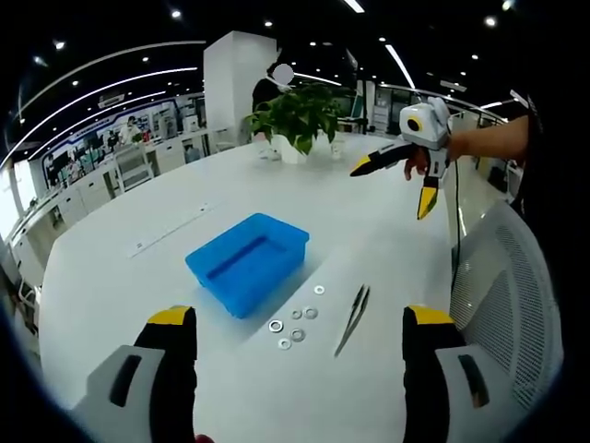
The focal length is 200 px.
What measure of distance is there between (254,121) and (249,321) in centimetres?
70.0

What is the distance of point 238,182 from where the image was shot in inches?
25.09

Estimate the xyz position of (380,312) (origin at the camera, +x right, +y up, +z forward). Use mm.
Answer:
(114, -126, 238)

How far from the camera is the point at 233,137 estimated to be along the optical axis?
7.761ft

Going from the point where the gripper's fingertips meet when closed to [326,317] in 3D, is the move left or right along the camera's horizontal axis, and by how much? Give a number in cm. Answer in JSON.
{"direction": "right", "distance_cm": 3.3}

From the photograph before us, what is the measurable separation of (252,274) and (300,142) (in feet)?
1.736

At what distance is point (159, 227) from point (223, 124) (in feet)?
10.164

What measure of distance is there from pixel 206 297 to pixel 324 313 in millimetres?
178

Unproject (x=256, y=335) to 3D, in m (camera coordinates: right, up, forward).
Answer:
(-0.055, -0.143, 0.215)

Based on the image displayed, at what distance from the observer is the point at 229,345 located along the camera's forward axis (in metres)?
0.199

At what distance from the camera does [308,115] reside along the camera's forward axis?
0.573m

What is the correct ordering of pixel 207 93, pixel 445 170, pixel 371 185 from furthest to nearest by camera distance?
1. pixel 207 93
2. pixel 371 185
3. pixel 445 170

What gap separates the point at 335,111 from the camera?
64.3 cm

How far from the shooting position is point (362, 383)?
15.6cm

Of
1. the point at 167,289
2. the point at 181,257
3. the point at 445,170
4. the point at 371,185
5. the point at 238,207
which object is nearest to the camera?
the point at 445,170

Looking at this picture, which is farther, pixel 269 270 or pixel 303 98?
pixel 303 98

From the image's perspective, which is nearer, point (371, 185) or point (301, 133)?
point (371, 185)

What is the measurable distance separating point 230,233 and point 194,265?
83 mm

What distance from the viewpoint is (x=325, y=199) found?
51.6 centimetres

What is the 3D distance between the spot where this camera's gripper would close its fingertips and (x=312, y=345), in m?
0.128

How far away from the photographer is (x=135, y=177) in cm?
165.5

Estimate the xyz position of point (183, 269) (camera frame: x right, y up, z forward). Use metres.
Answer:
(-0.212, -0.084, 0.306)

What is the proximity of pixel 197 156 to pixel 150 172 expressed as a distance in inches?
59.22

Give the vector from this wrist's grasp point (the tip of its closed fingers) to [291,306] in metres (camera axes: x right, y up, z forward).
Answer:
(-0.014, -0.058, 0.139)

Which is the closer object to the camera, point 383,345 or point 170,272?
point 383,345

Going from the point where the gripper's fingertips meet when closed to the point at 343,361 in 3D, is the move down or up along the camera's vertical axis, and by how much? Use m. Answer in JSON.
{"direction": "down", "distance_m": 0.105}

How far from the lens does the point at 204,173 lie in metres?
0.752
